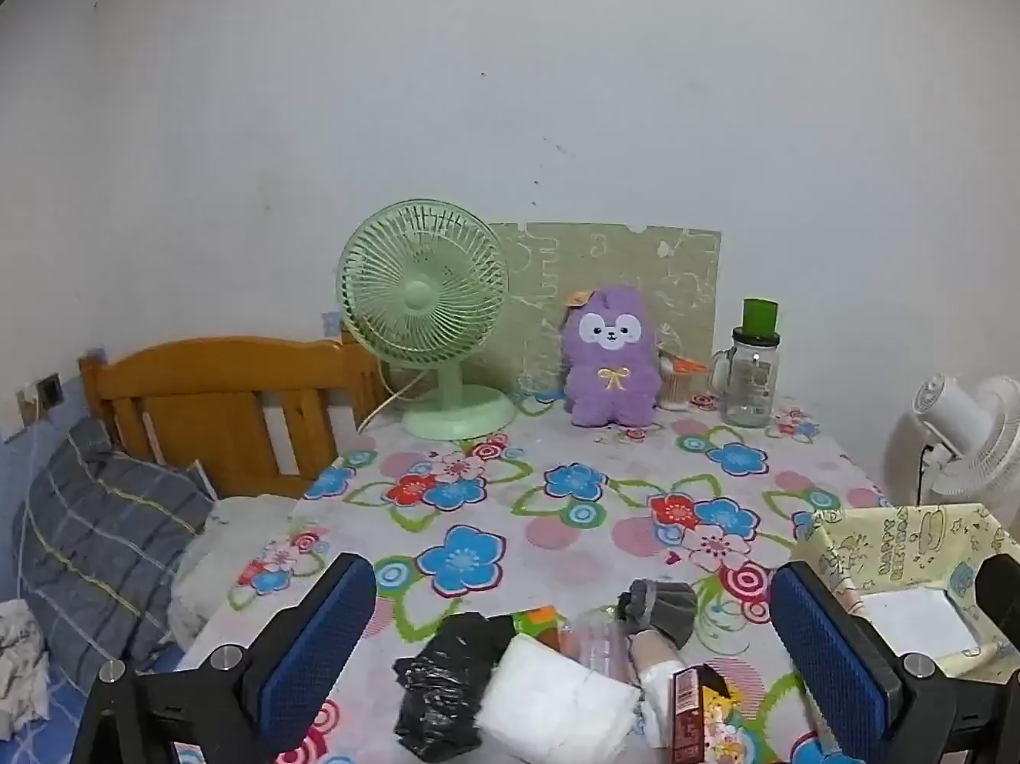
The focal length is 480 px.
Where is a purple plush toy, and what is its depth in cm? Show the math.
Position in the image: (610, 351)
Edge pixels: (564, 360), (656, 353)
Size in the image = sqrt((656 - 564)^2 + (360 - 353)^2) = 92 px
Actual size: about 13.6 cm
Depth = focal length * actual size / size in the image = 480 * 13.6 / 92 = 71.0 cm
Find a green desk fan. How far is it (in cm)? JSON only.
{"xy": [421, 271], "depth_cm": 50.3}
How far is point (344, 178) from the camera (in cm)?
64.8
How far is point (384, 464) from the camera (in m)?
0.567
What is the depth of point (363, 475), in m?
0.542
